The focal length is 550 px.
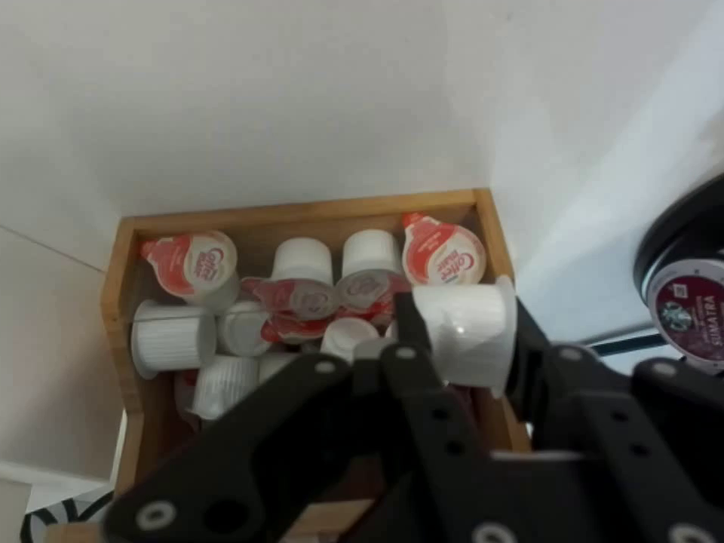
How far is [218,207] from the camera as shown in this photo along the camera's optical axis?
9.79 inches

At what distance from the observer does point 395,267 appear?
24.3cm

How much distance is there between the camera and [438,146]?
0.748 ft

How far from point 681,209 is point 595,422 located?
21.0 cm

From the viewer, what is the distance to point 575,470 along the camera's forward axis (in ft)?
0.31

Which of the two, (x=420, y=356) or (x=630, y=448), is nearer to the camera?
(x=630, y=448)

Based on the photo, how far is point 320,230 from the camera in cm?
25.5

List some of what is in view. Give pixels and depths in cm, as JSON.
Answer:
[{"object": "brown wooden shelf", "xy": [305, 213], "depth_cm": 24.7}, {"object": "white ribbed creamer cup", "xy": [472, 335], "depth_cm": 15.5}]

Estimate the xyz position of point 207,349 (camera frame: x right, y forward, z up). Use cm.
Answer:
(-6.9, 24.5, -3.5)

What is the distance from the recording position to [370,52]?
191 mm

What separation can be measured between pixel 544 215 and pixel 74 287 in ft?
0.76

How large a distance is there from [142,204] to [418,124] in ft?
0.41

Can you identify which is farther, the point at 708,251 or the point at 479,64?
the point at 708,251

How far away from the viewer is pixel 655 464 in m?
0.09

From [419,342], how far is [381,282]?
4.34 inches

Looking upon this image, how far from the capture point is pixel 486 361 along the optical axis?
0.16 m

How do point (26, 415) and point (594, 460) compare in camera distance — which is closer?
point (594, 460)

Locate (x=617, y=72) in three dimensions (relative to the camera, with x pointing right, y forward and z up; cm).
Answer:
(9.3, 20.4, 7.3)
